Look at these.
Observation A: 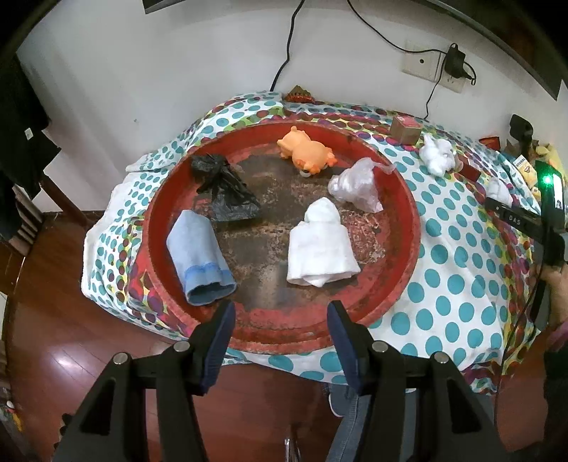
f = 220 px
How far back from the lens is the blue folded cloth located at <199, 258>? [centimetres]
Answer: 18.9 centimeters
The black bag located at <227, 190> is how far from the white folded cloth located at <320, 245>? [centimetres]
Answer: 13.2 centimeters
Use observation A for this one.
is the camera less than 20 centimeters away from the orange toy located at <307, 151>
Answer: Nope
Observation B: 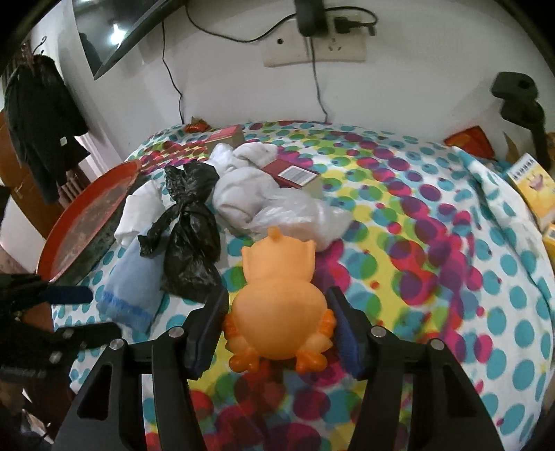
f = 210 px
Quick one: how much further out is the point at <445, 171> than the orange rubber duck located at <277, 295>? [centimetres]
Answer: 10.7 centimeters
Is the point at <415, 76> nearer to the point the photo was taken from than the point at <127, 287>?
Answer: Nope
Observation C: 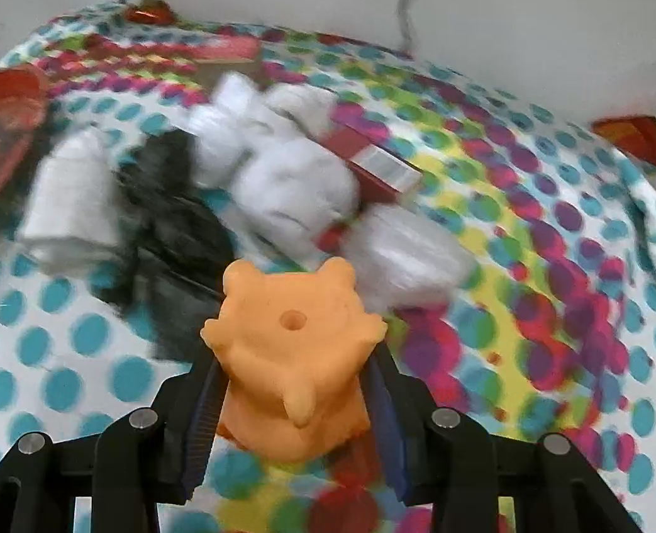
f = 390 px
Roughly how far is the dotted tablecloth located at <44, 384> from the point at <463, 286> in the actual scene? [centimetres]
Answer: 23.4 centimeters
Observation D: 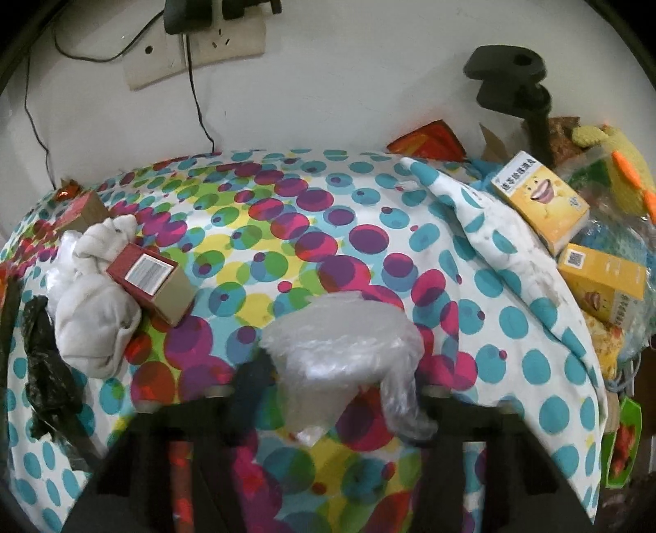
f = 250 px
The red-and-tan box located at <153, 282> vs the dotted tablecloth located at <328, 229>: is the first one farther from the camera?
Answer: Nope
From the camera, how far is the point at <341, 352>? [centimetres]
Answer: 9.2 centimeters
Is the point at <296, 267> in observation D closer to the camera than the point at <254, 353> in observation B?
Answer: Nope
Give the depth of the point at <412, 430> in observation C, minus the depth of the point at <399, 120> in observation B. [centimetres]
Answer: -18.4 centimeters
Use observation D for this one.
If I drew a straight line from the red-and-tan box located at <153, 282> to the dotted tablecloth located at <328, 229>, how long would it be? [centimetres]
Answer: 12.1 centimeters
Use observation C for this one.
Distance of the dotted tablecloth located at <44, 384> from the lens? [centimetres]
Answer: 15.7 centimeters
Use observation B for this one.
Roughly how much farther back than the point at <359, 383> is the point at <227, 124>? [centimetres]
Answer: 33.2 centimeters
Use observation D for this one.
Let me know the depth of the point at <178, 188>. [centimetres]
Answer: 21.7 centimeters
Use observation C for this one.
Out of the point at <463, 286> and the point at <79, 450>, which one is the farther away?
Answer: The point at <463, 286>
